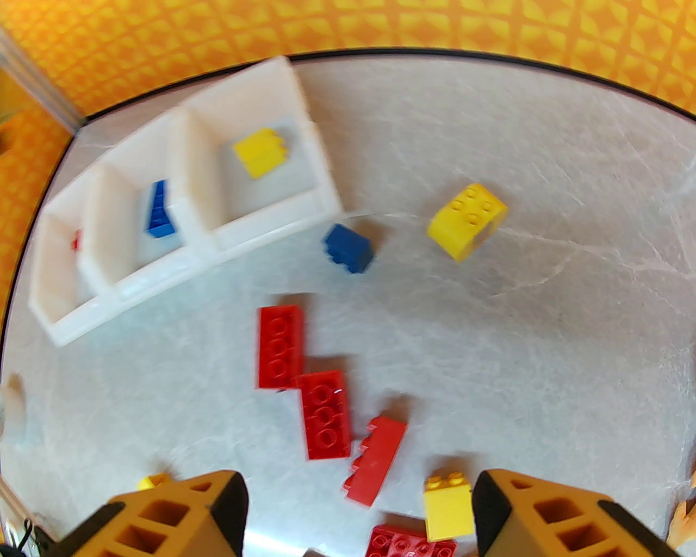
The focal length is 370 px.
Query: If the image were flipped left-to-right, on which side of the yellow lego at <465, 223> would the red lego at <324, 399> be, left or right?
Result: right
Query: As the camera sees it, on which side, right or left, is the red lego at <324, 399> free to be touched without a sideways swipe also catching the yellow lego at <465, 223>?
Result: left
